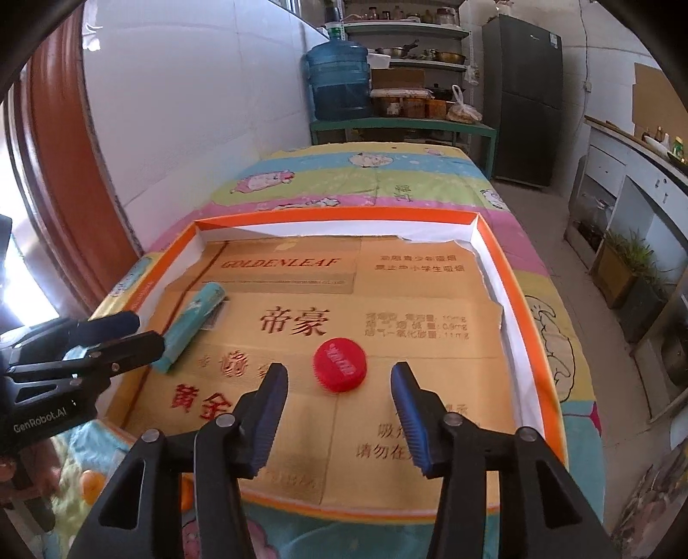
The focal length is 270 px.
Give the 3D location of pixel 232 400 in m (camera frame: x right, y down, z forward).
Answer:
(-0.066, 0.060, 0.140)

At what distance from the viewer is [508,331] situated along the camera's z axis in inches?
5.85

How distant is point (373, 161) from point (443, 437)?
19.06 inches

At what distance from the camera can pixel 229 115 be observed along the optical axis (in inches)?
17.31

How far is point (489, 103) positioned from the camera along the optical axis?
1.37 m

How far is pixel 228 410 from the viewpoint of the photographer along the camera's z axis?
13.6 centimetres

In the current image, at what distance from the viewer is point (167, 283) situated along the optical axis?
8.59 inches

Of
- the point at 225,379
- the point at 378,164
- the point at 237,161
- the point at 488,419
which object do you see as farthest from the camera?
the point at 237,161

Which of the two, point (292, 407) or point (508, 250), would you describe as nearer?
point (292, 407)

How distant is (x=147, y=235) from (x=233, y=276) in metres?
0.23

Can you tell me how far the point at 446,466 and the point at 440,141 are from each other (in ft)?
6.36

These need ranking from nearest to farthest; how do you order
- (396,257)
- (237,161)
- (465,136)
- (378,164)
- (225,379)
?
(225,379), (396,257), (378,164), (237,161), (465,136)

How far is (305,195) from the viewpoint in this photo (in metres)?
0.34

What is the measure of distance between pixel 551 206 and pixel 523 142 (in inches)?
21.28

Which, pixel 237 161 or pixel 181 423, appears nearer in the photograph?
pixel 181 423

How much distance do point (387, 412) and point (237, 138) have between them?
62.8cm

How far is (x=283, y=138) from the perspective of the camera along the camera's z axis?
0.72 m

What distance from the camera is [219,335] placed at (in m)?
0.17

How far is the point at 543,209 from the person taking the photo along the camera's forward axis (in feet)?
4.52

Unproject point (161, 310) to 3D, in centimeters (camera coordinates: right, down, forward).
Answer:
(-16.3, 0.9, 19.7)

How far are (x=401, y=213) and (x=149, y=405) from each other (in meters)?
0.26

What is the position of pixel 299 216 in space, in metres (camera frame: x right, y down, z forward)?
(-0.041, -0.080, 0.241)

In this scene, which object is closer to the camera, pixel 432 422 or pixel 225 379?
pixel 432 422
